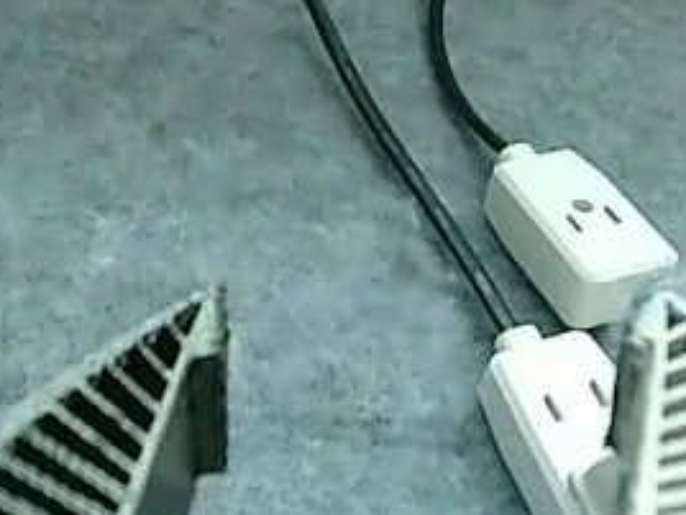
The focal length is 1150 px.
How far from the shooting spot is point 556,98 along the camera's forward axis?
14.15 inches

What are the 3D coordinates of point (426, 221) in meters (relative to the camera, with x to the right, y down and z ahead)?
(0.023, -0.010, 0.320)

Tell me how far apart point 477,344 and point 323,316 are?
40 millimetres

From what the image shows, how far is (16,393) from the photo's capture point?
0.876ft

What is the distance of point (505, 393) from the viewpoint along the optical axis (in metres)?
0.270

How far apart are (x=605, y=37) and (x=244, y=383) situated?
183 millimetres

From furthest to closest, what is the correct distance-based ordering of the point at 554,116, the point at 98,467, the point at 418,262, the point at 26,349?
the point at 554,116 > the point at 418,262 > the point at 26,349 > the point at 98,467

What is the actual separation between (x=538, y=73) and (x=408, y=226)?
8.2cm

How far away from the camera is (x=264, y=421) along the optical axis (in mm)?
275

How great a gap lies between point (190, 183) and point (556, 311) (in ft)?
0.337

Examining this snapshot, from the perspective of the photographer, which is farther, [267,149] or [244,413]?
[267,149]

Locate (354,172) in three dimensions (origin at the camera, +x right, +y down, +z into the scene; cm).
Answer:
(0.3, -2.4, 32.6)

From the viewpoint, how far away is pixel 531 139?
34.7 cm

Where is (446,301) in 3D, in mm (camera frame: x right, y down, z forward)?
(27, 11, 305)

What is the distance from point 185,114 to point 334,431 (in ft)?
0.346

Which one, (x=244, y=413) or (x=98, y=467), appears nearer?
(x=98, y=467)

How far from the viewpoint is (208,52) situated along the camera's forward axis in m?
0.345

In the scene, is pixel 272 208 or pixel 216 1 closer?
pixel 272 208

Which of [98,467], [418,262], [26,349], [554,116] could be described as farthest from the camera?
[554,116]

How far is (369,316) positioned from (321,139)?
0.198 ft

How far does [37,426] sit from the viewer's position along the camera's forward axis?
0.105 metres

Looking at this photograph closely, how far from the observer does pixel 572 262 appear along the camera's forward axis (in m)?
0.296

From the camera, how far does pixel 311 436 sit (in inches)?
10.83
